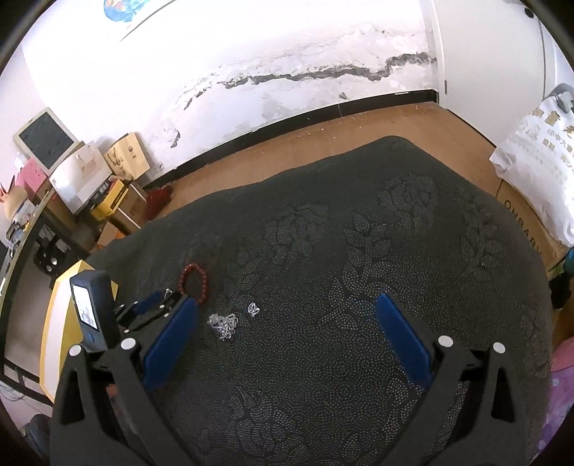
Estimate how far from the lens the surface at (186, 214) is. No need to be exact.
41 cm
What margin of depth does the surface at (297, 179) have over the surface at (130, 381)? No need to be exact.
31 cm
depth of the surface at (356, 374)
No need to be exact.
17 cm
What's the z-distance of the surface at (366, 127) from the camera? No need to be exact.
118 cm
